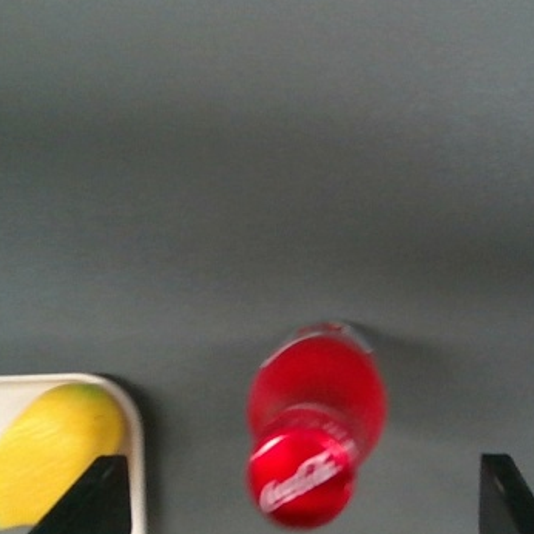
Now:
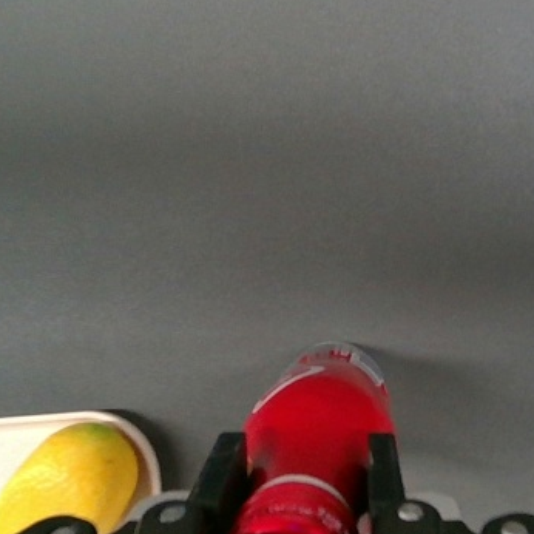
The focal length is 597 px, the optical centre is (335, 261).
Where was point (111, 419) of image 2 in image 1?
[100, 381]
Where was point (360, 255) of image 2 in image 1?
[333, 245]
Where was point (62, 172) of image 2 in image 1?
[63, 153]
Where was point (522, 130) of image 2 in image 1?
[482, 142]
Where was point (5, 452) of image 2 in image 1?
out of view
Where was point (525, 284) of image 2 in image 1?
[478, 278]
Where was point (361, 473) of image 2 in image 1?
moved
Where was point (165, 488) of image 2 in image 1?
[145, 448]
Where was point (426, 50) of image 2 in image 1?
[402, 65]
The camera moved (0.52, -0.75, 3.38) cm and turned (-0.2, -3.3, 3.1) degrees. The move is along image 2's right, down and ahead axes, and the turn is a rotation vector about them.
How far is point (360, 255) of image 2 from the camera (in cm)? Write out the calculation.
Match in image 1: (333, 245)
Lens distortion: small
With the camera's turn undone = (333, 245) rotated by (0.2, 3.3, -3.1) degrees = (366, 242)
Disparity in y = 242 - 255 = -13 px
Pixels from centre = 242 - 261 = -19 px
Depth = (focal length * move down - pixels from centre * move ahead) / disparity = (597 * (-0.75) - (-19) * 3.38) / (-13) = (-447.75 - (-64.22)) / (-13) = -383.53 / (-13) = 29.5 cm
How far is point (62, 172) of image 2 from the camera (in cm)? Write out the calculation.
Match in image 1: (63, 153)
Lens distortion: small
With the camera's turn undone = (63, 153) rotated by (0.2, 3.3, -3.1) degrees = (98, 167)
Disparity in x = 98 - 62 = 36 px
Pixels from centre = 98 - 335 = -237 px
Depth = (focal length * move right - pixels from centre * move ahead) / disparity = (597 * 0.52 - (-237) * 3.38) / 36 = (310.44 - (-801.06)) / 36 = 1111.5 / 36 = 30.9 cm
